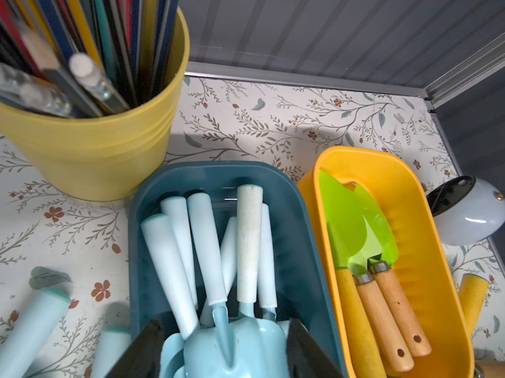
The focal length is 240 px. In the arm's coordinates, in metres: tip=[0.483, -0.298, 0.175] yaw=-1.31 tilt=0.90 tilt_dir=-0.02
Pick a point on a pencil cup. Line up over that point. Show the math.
Pencil cup: pixel (95, 156)
Where the gripper would land: (175, 314)
Gap right in the picture ≈ -0.061 m
Gap up in the picture ≈ 0.076 m
Picture right, in the arm's axes = (cos(yaw), sin(yaw)) = (cos(-1.31), sin(-1.31)) = (0.258, -0.966)
Picture up, in the arm's axes = (-sin(yaw), cos(yaw)) = (0.966, 0.258)
Move = gap right × picture right + gap up × picture up = -0.061 × (0.258, -0.966) + 0.076 × (0.966, 0.258) = (0.058, 0.079) m
Target = tip + move = (0.483, -0.298) + (0.058, 0.079) = (0.541, -0.219) m
Distance to move = √(0.058² + 0.079²) = 0.098 m
Already lined up (within 0.02 m)? 0.098 ≥ 0.02, so no
